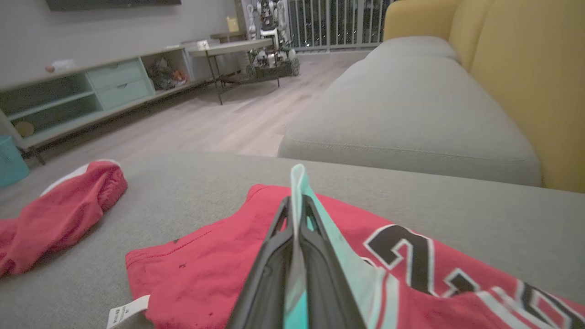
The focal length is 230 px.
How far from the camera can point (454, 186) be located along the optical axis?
0.942 feet

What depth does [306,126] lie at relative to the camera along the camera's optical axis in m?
0.577

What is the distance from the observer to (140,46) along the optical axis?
2.132m

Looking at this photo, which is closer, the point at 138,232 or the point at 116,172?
the point at 138,232

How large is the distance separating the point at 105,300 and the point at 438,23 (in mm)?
2859

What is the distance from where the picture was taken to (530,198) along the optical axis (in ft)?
0.840

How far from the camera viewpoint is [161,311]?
0.176 meters

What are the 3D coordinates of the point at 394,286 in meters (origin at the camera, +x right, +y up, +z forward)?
(0.070, -0.072, 0.155)

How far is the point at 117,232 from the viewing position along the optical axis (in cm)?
27.6

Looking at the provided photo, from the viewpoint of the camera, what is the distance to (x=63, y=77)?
5.338ft

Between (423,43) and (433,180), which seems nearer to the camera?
(433,180)

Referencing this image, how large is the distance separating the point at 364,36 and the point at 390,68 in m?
3.041

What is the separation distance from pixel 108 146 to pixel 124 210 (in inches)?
66.11

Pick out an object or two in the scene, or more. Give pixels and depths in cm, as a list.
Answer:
- low cabinet (92, 87): 161.9 cm

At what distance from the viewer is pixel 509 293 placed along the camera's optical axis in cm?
13.6

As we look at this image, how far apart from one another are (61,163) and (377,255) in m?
2.036

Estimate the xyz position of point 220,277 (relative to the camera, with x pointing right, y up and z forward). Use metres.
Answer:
(-0.065, -0.084, 0.200)

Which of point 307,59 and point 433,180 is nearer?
point 433,180
